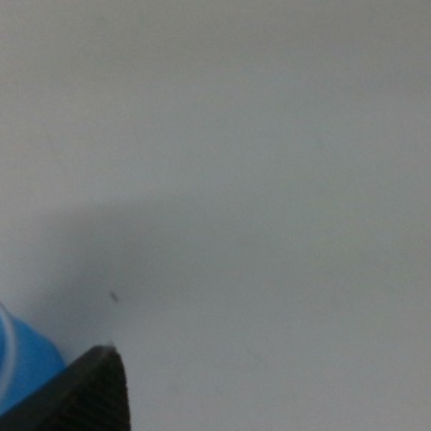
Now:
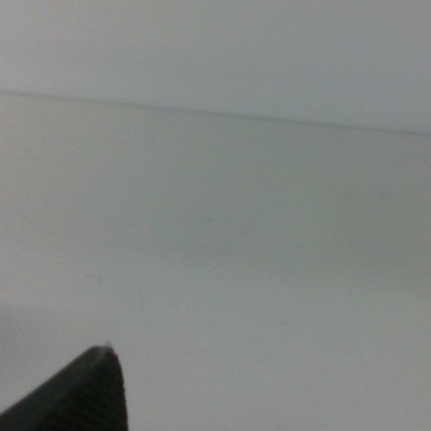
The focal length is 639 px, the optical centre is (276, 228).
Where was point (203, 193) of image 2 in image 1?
out of view
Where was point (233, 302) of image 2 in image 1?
[157, 110]
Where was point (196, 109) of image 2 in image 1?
out of view
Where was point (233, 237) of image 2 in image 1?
[138, 33]
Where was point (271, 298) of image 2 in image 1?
[199, 92]
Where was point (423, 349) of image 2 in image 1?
[387, 97]
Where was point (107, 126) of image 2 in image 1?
out of view
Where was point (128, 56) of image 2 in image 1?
out of view
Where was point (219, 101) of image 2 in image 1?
out of view
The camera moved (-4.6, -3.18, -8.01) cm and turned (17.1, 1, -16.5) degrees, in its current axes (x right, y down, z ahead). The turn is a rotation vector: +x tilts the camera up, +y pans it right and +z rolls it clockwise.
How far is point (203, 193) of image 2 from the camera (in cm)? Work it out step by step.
Match in image 1: out of view, so can't triangulate
Depth by eye ≈ 60.7 cm
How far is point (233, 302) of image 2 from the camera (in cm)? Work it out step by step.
Match in image 1: (157, 110)
Lens distortion: small
Without the rotation = (157, 110) rotated by (-17.1, -1, 16.5) degrees = (158, 269)
Parallax in x = 158 - 233 = -75 px
Pixels from centre = 158 - 276 = -118 px
Depth = (focal length * move right - pixels from centre * move ahead) / parallax = (639 * (-4.6) - (-118) * (-8.01)) / (-75) = (-2939.4 - 945.18) / (-75) = -3884.58 / (-75) = 51.8 cm
